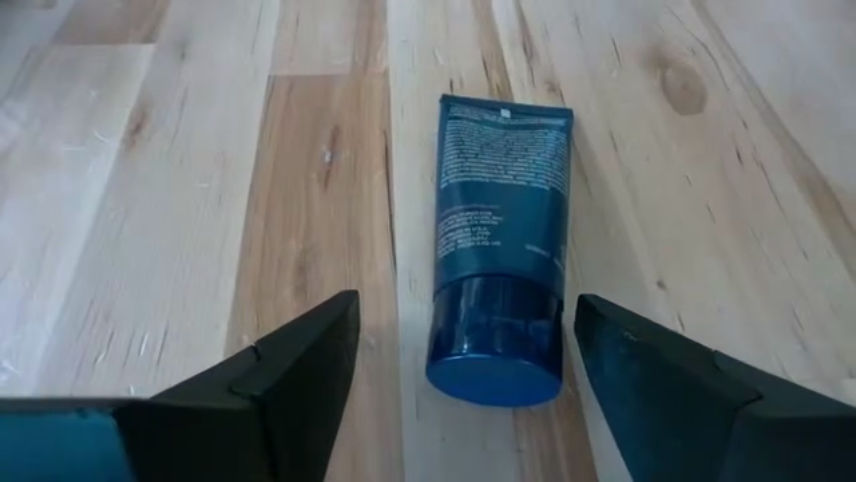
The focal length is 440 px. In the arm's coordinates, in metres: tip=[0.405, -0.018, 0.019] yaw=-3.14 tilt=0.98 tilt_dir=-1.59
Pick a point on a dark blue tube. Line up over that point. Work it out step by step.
Dark blue tube: pixel (498, 248)
Going straight down, the gripper lands at: (470, 320)
Gap right in the picture ≈ 0.004 m
Gap up in the picture ≈ 0.007 m
Picture right, in the arm's axes = (cos(yaw), sin(yaw)) = (cos(-3.14), sin(-3.14)) = (-1.000, -0.002)
Picture up, in the arm's axes = (-sin(yaw), cos(yaw)) = (0.002, -1.000)
Move = gap right × picture right + gap up × picture up = 0.004 × (-1.000, -0.002) + 0.007 × (0.002, -1.000) = (-0.004, -0.007) m
Goal = tip + move = (0.405, -0.018) + (-0.004, -0.007) = (0.401, -0.025) m
Distance to move = √((-0.004)² + (-0.007)²) = 0.008 m
Lined up to begin with (within 0.02 m)? 0.008 < 0.02, so yes
